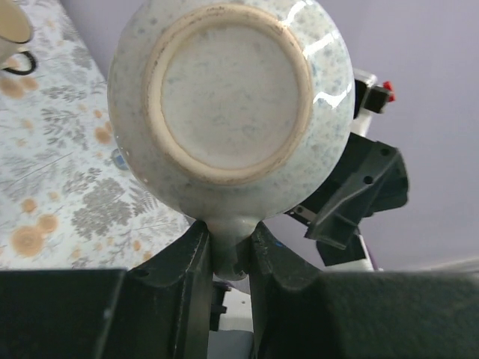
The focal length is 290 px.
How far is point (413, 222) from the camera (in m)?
0.692
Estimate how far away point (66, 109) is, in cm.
57.9
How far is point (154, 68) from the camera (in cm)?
8.7
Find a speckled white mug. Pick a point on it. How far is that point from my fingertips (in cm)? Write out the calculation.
Where the fingertips would meet: pixel (230, 217), depth ≈ 14.9 cm
Speckled white mug: pixel (232, 93), depth ≈ 8.7 cm
Ahead = object depth - fingertip depth = 8.7 - 14.9 = -6.2 cm
Right of the fingertips ≈ 0.1 cm
Down from the fingertips ≈ -4.4 cm
Total distance = sqrt(ahead^2 + right^2 + down^2) = sqrt((-6.2)^2 + 0.1^2 + (-4.4)^2) = 7.6 cm
